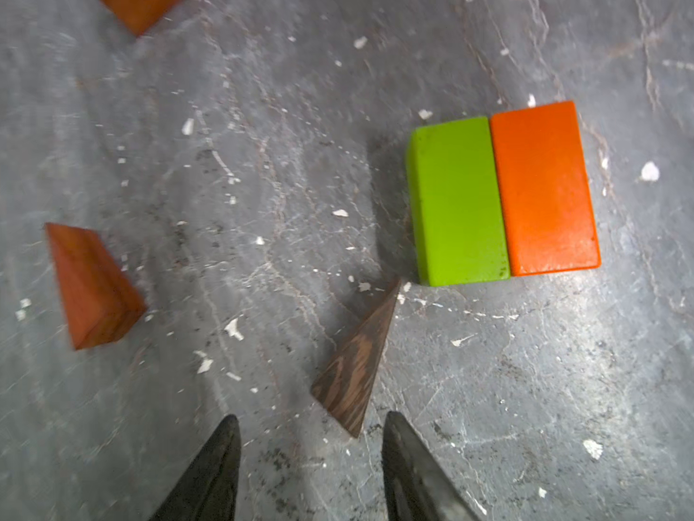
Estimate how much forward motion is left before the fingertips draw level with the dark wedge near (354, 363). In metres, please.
about 0.031m
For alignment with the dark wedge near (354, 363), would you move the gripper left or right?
right
